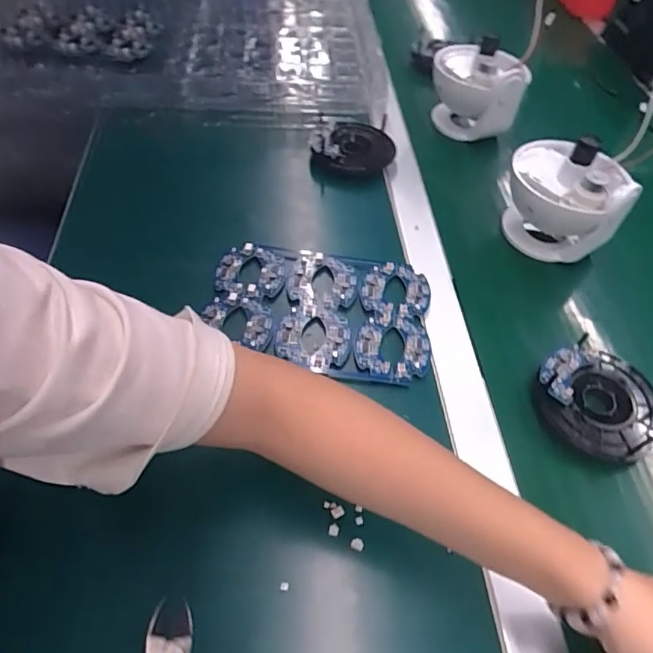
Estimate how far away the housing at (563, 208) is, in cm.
52.2
